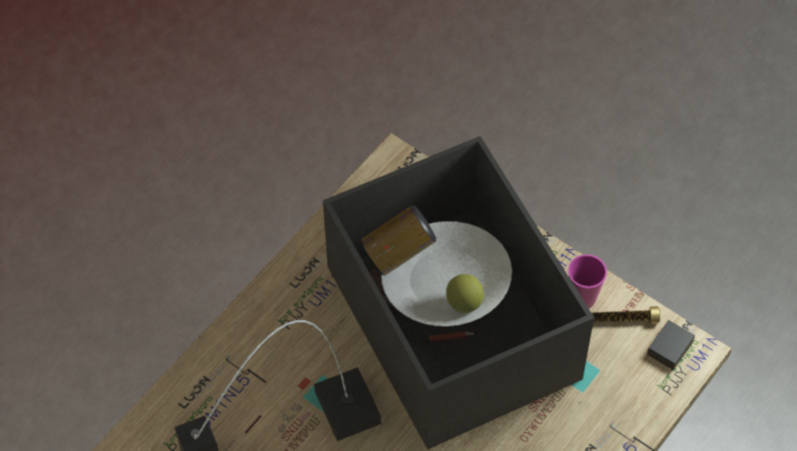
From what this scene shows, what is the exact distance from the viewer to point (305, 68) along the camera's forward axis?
421.0 cm

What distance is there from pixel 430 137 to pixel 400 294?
3.745 feet

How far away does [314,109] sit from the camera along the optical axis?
13.606 feet

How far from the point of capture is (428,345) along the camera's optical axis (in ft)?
10.230

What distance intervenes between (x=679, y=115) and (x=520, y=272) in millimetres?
1127

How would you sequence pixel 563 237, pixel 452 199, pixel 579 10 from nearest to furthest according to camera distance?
pixel 452 199 → pixel 563 237 → pixel 579 10

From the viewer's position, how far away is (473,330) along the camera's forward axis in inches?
123.37

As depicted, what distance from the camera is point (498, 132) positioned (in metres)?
4.111

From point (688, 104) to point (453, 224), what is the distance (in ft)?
4.082

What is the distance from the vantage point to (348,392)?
303.7 cm

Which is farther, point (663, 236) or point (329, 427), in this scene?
point (663, 236)

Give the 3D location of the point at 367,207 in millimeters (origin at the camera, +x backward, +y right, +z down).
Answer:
(-3088, -53, -32)

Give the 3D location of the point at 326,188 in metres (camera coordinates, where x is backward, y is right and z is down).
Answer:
(-4.031, -0.162, -0.084)

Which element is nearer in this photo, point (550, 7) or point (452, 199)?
point (452, 199)

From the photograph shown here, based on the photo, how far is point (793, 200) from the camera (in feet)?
13.159

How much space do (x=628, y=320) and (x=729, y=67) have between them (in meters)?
1.250

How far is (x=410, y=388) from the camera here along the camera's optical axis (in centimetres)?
295.3

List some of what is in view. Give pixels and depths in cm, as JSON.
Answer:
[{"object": "pen", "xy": [447, 336], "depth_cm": 311.6}, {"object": "plate", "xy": [443, 264], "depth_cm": 305.4}]
